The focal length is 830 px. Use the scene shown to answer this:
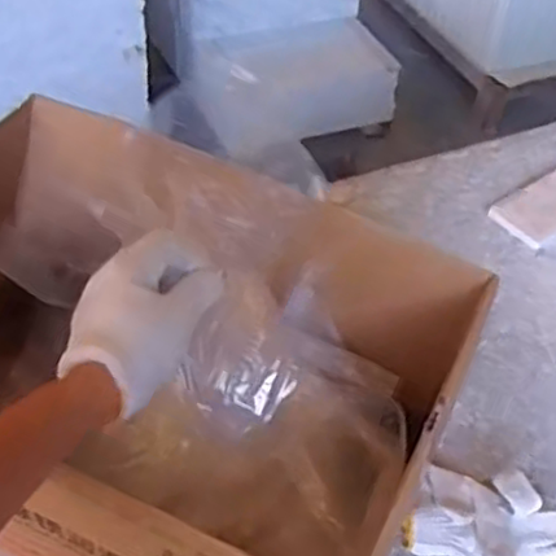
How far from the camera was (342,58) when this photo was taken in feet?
7.242

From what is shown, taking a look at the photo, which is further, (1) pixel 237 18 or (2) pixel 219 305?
(1) pixel 237 18

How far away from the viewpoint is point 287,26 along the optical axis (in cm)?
229.1

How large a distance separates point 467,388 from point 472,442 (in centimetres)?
7.4

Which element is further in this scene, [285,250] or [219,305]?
[285,250]

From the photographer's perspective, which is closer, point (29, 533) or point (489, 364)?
point (29, 533)

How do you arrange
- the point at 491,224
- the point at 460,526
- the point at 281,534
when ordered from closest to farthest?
the point at 281,534 < the point at 460,526 < the point at 491,224

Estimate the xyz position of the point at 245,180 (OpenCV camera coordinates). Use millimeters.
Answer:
(-26, -77, 674)

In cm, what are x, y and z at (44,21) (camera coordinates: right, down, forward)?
(-46.8, -51.0, 170.7)

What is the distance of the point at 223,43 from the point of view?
2.286 meters

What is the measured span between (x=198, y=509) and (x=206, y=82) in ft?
5.796

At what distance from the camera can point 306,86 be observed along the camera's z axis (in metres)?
2.220

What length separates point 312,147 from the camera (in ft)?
7.242

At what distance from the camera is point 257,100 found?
222.8 cm

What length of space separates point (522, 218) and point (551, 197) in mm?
66

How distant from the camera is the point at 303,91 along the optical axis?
221.7 cm

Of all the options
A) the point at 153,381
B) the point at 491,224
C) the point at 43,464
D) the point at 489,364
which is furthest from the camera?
the point at 491,224

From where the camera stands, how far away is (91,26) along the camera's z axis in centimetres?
176.2

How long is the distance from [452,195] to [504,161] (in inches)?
4.61

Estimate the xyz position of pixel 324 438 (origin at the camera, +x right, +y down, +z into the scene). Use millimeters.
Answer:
(35, 119, 612)

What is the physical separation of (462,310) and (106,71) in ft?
4.569

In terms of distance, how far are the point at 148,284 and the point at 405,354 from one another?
0.230m

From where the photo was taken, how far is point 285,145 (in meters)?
2.199
